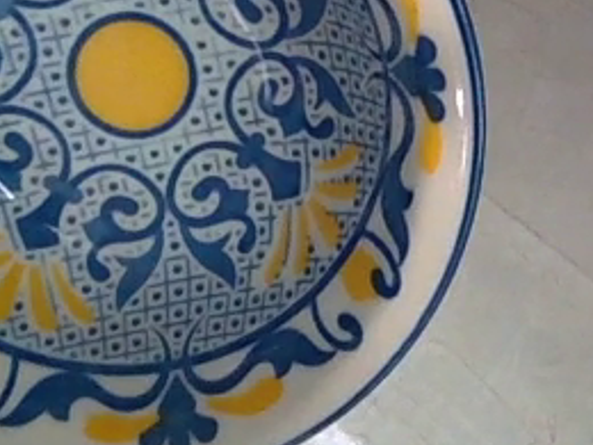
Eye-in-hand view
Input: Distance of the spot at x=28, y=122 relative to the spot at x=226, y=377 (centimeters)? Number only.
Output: 6.3
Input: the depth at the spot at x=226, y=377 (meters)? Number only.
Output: 0.163
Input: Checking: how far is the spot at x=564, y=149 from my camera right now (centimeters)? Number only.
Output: 20.4
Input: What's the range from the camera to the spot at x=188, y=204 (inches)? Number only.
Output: 7.1
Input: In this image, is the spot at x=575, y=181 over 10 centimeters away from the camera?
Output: Yes
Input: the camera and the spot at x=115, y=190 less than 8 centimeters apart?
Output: No
